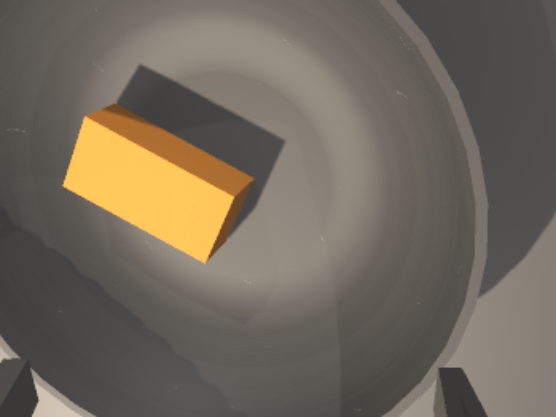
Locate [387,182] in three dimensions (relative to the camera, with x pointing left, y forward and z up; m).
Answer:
(-0.032, 0.219, 0.008)

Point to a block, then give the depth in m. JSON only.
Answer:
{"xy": [156, 180], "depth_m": 0.225}

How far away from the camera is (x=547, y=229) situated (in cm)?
21.8

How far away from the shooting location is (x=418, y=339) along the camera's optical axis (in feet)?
0.69

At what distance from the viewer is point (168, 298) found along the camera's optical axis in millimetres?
259

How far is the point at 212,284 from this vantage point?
10.03 inches

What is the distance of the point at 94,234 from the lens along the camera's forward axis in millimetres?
257

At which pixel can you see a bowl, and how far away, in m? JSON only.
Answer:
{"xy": [249, 89], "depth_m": 0.227}

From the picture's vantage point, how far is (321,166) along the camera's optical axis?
228mm

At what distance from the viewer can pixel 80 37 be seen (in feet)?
0.74

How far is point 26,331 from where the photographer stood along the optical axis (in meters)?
0.25
